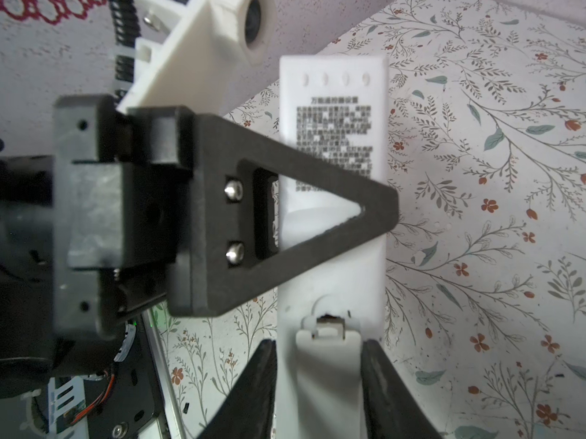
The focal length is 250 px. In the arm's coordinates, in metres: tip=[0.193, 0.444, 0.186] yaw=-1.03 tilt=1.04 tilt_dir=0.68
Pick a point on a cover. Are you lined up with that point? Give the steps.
Cover: at (327, 388)
Where the gripper would land if lowered vertically: (316, 353)
Error right in the image ≈ 0.005 m
Error up in the image ≈ -0.010 m
Image right, in the arm's axes = (cos(yaw), sin(yaw)) = (cos(-1.03), sin(-1.03)) = (0.515, -0.857)
Image up, in the arm's axes = (-sin(yaw), cos(yaw)) = (0.857, 0.515)
Move = error right * image right + error up * image up = 0.005 * (0.515, -0.857) + (-0.010) * (0.857, 0.515) = (-0.006, -0.009) m
New position = tip + move = (0.193, 0.444) + (-0.006, -0.009) = (0.187, 0.435) m
Distance to move = sqrt((-0.006)^2 + (-0.009)^2) = 0.011 m
Lined up (within 0.02 m)? 0.011 < 0.02, so yes
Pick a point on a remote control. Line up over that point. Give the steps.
Remote control: at (332, 87)
Where the gripper would land if lowered vertically: (316, 353)
Error right in the image ≈ 0.018 m
Error up in the image ≈ 0.085 m
Image right, in the arm's axes = (cos(yaw), sin(yaw)) = (cos(-1.03), sin(-1.03)) = (0.515, -0.857)
Image up, in the arm's axes = (-sin(yaw), cos(yaw)) = (0.857, 0.515)
Move = error right * image right + error up * image up = 0.018 * (0.515, -0.857) + 0.085 * (0.857, 0.515) = (0.082, 0.028) m
New position = tip + move = (0.193, 0.444) + (0.082, 0.028) = (0.275, 0.472) m
Distance to move = sqrt(0.082^2 + 0.028^2) = 0.087 m
Lined up already (within 0.02 m)? 0.087 >= 0.02, so no
